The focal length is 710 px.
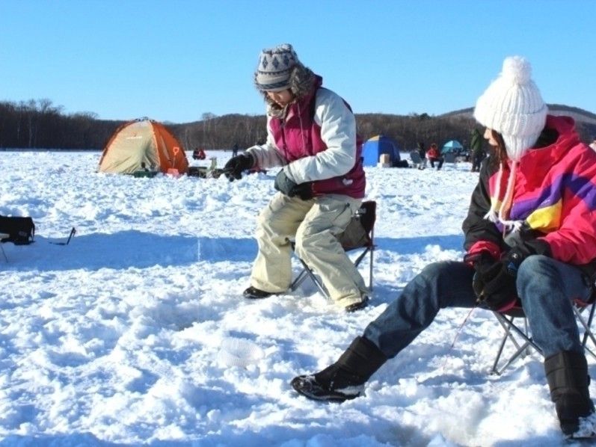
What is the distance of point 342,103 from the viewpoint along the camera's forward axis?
14.2 feet

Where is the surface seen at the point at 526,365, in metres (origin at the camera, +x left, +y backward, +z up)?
(-1.01, -3.16, -0.63)

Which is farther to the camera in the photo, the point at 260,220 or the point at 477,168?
the point at 477,168

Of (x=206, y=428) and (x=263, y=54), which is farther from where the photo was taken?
(x=263, y=54)

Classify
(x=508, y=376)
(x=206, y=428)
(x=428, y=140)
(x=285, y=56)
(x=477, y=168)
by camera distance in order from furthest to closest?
(x=428, y=140) > (x=477, y=168) > (x=285, y=56) > (x=508, y=376) > (x=206, y=428)

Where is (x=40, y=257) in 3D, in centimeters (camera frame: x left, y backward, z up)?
(223, -618, -29)

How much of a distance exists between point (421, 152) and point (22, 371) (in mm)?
29941

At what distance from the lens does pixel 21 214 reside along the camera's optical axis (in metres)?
9.13

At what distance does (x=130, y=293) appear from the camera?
4.68 meters

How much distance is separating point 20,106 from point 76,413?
7110 cm

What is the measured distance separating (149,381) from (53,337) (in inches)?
34.5

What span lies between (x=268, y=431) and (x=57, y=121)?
2720 inches

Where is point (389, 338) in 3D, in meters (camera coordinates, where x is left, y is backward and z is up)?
(-0.36, -2.82, -0.46)

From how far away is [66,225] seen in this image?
8345 mm

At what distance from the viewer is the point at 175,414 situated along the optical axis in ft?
8.79

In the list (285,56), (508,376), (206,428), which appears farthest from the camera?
(285,56)

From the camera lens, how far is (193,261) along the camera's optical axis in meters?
5.98

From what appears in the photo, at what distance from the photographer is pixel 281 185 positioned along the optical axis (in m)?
4.44

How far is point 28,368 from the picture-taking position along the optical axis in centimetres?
320

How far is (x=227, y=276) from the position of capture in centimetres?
533

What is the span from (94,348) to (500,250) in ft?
6.47

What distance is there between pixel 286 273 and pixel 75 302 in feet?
4.37

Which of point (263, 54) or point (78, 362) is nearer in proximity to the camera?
point (78, 362)
